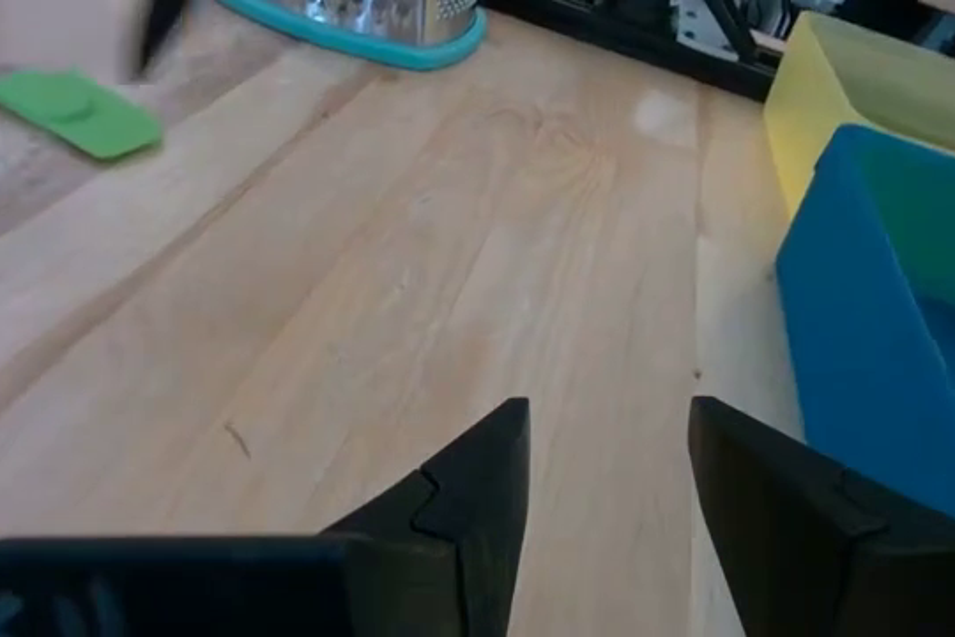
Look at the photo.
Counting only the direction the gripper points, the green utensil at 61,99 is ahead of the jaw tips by 14.2 centimeters.
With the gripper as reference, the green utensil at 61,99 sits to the left.
